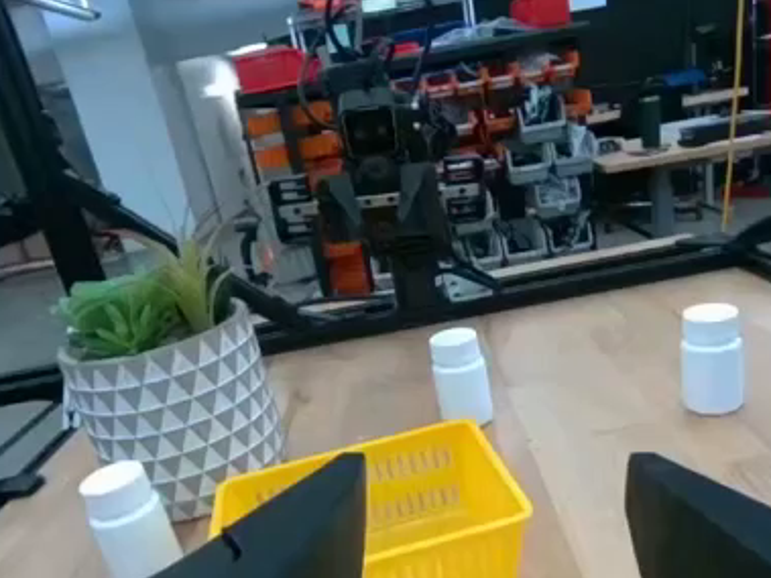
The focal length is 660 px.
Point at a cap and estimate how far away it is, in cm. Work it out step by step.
Location: (708, 328)
Edge pixels: (684, 324), (739, 324)
Size in the image = 739 - 684 = 55 px
Real size ≈ 3.4 cm
Depth = focal length × real size / size in the image = 660 × 3.4 / 55 = 40.8 cm
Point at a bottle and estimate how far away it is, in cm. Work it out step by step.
Location: (460, 375)
Edge pixels: (436, 380), (486, 374)
Size in the image = √((486 - 436)² + (380 - 374)²) = 50 px
Real size ≈ 3.8 cm
Depth = focal length × real size / size in the image = 660 × 3.8 / 50 = 50.2 cm
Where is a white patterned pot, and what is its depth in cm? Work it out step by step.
Location: (175, 410)
Edge pixels: (94, 444), (272, 394)
Size in the image = √((272 - 94)² + (444 - 394)²) = 185 px
Real size ≈ 11.9 cm
Depth = focal length × real size / size in the image = 660 × 11.9 / 185 = 42.5 cm
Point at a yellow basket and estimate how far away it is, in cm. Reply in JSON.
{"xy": [448, 501], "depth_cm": 39.1}
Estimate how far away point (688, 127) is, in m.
2.366
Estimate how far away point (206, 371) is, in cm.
42.2
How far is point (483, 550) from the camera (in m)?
0.300
